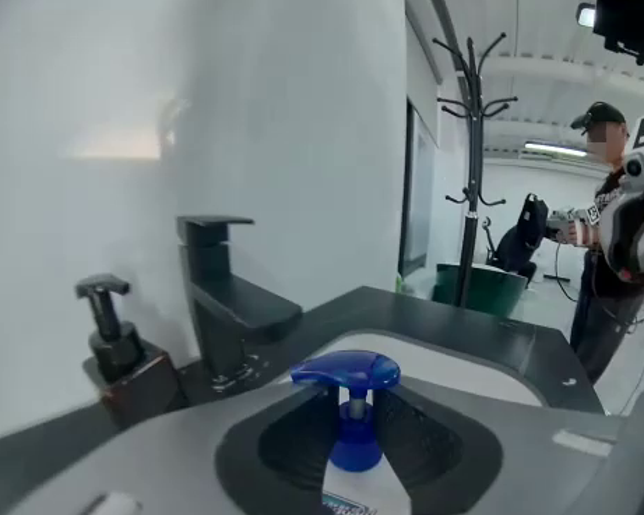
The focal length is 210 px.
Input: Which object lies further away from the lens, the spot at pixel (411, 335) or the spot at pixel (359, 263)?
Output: The spot at pixel (359, 263)
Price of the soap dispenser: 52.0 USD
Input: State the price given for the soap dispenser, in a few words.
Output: 52.0 USD
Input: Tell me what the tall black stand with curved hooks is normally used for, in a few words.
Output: Hanging coats and hats
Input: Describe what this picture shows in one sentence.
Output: A gripper holds a bottle with a blue pump top near a sink with a black faucet, while a person in a cap stands in the background near a coat rack.
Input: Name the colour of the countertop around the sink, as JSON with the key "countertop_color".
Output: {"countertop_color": "black"}
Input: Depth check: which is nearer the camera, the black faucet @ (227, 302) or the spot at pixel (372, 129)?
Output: The black faucet @ (227, 302)
